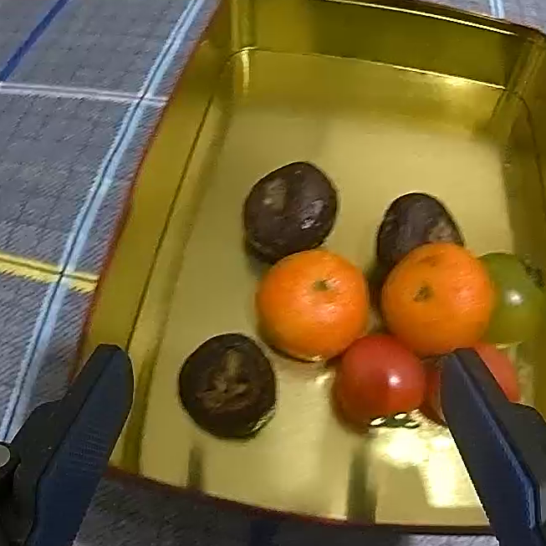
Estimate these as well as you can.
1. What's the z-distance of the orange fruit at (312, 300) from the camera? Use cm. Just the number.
17.1
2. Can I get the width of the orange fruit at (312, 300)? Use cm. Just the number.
3.9
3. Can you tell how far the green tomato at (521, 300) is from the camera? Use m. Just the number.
0.172
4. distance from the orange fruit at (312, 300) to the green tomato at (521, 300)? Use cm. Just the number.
7.7
